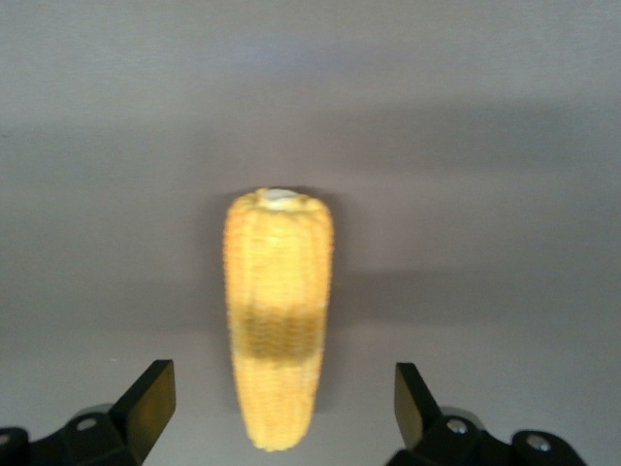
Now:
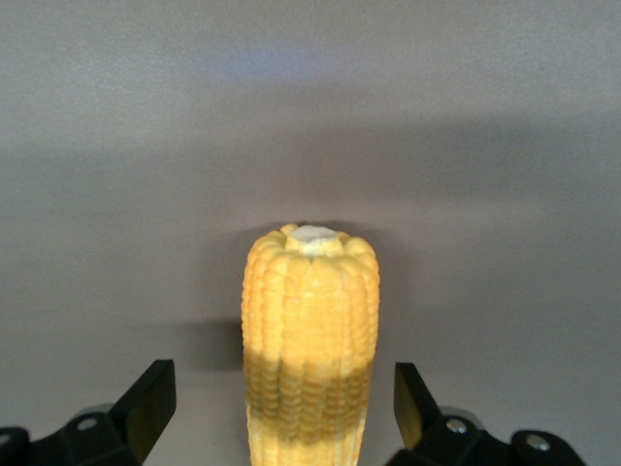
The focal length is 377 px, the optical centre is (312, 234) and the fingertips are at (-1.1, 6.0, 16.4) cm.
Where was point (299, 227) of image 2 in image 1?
[269, 190]
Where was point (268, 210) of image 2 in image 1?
[247, 177]
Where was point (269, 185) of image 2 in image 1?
[248, 157]
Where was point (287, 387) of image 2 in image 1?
[258, 310]
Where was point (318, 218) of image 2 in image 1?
[288, 184]
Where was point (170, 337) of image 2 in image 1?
[161, 287]
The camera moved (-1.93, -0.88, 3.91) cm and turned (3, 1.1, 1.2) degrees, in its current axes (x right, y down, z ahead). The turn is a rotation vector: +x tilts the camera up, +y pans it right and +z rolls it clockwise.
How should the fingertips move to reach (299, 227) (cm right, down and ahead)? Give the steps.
Same point in image 1: (269, 190)
Lens distortion: small
Without the rotation = (269, 190) rotated by (-3, -1.1, -1.2) degrees = (261, 211)
Parallax in x = 261 - 299 = -38 px
Pixels from centre = 261 - 312 = -51 px
Depth = (focal length * move right - pixels from centre * move ahead) / parallax = (377 * (-1.93) - (-51) * 3.91) / (-38) = (-727.61 - (-199.41)) / (-38) = -528.2 / (-38) = 13.9 cm
Right of the camera = (x - centre x) * depth / focal length = (299 - 312) * 13.9 / 377 = -0.5 cm
Down from the camera = (y - centre y) * depth / focal length = (227 - 234) * 13.9 / 377 = -0.3 cm
Offset = (right, down, depth) - fingertips = (-0.5, -0.3, 13.9) - (-1.1, 6.0, 16.4) = (0.6, -6.3, -2.5) cm
Between the fingers? no
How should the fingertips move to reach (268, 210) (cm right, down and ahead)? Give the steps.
Same point in image 1: (247, 177)
Lens distortion: small
Without the rotation = (247, 177) rotated by (-3, -1.1, -1.2) degrees = (239, 198)
Parallax in x = 239 - 268 = -29 px
Pixels from centre = 239 - 312 = -73 px
Depth = (focal length * move right - pixels from centre * move ahead) / parallax = (377 * (-1.93) - (-73) * 3.91) / (-29) = (-727.61 - (-285.43)) / (-29) = -442.18 / (-29) = 15.2 cm
Right of the camera = (x - centre x) * depth / focal length = (268 - 312) * 15.2 / 377 = -1.8 cm
Down from the camera = (y - centre y) * depth / focal length = (210 - 234) * 15.2 / 377 = -1.0 cm
Offset = (right, down, depth) - fingertips = (-1.8, -1.0, 15.2) - (-1.1, 6.0, 16.4) = (-0.7, -7.0, -1.2) cm
Between the fingers? no
